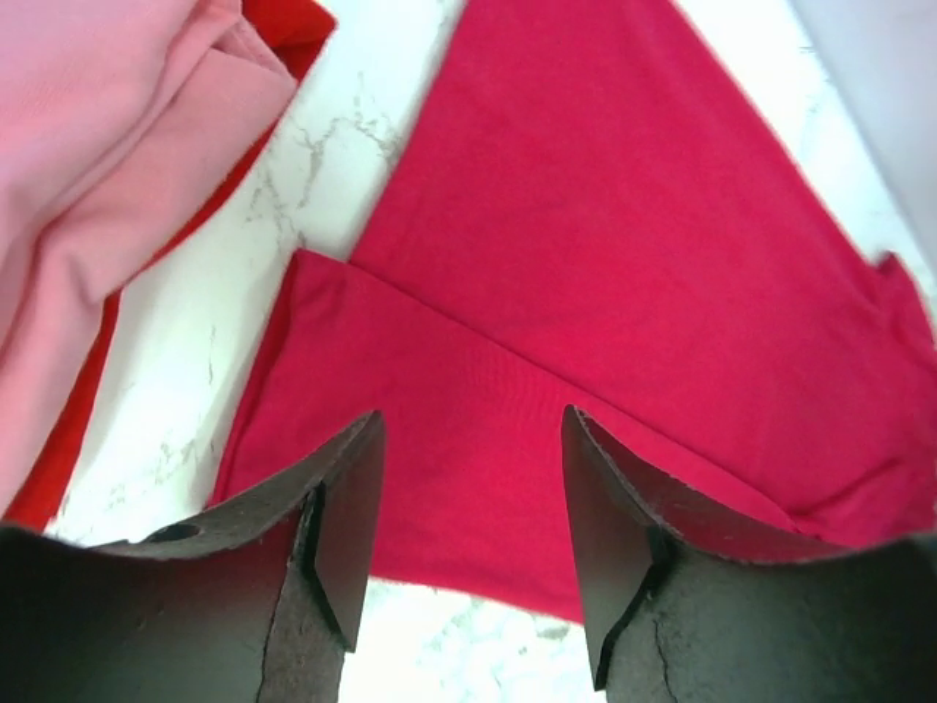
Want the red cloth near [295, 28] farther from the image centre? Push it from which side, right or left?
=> right
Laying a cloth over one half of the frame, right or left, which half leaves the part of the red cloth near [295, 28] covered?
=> left
